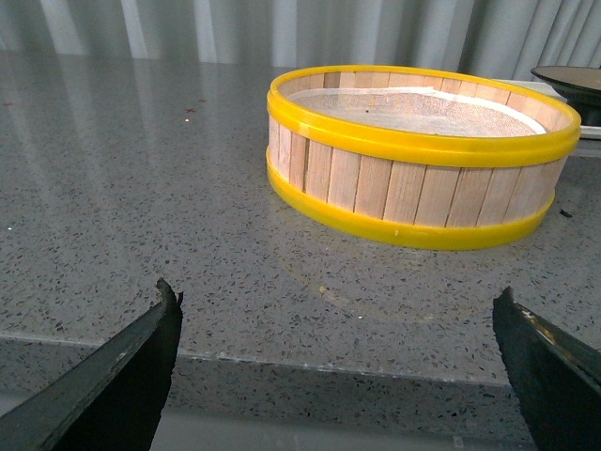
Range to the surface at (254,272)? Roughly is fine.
Approximately 20 cm
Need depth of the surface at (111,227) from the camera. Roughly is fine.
Approximately 23 cm
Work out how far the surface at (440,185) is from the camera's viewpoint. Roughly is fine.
Approximately 20 cm
